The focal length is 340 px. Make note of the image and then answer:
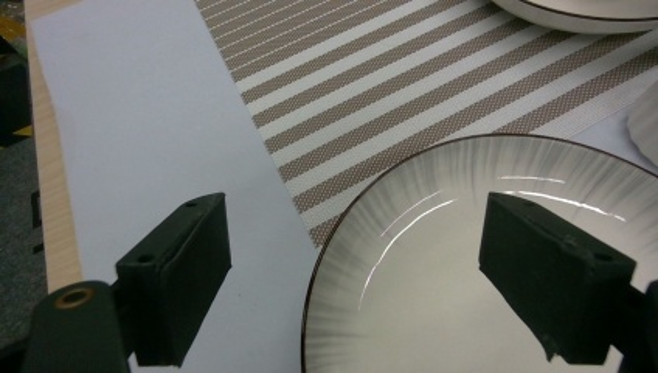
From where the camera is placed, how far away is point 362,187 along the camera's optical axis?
0.199 metres

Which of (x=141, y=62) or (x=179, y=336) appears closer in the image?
(x=179, y=336)

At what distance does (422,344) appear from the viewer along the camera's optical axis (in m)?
0.155

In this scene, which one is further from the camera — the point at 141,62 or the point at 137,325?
the point at 141,62

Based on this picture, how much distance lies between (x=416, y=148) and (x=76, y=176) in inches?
8.79

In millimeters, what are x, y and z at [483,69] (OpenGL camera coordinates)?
(105, 79, -225)

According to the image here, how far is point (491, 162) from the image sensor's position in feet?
0.542

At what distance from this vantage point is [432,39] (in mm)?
240

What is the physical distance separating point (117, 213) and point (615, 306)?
0.772 ft

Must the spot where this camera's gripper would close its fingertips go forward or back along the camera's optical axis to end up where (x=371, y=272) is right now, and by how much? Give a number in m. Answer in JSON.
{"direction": "forward", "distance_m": 0.047}

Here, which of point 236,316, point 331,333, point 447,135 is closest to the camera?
point 331,333

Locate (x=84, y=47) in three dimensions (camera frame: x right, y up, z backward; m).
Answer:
(-0.199, 0.114, -0.274)

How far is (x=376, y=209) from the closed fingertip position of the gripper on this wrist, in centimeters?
4.6

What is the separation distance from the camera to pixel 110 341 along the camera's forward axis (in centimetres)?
5.1

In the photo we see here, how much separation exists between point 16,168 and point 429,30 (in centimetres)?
131.1

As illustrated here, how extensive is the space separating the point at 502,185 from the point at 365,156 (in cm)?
7.7

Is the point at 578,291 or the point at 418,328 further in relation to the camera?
the point at 418,328

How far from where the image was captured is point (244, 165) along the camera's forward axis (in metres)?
0.213

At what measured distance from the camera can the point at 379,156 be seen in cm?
20.6

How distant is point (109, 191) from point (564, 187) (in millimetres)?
261

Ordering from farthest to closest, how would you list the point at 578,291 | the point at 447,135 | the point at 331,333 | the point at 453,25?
1. the point at 453,25
2. the point at 447,135
3. the point at 331,333
4. the point at 578,291

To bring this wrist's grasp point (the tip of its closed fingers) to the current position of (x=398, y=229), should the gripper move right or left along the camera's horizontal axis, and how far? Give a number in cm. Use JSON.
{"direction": "right", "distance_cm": 2.4}

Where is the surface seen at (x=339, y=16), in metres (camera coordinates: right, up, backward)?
(0.009, 0.131, -0.259)

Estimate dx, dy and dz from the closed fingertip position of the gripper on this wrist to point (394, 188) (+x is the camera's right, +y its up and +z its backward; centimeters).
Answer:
(2.1, 0.5, -4.6)

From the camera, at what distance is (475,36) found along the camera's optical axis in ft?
0.776

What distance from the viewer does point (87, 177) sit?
0.221 meters

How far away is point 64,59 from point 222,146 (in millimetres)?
171
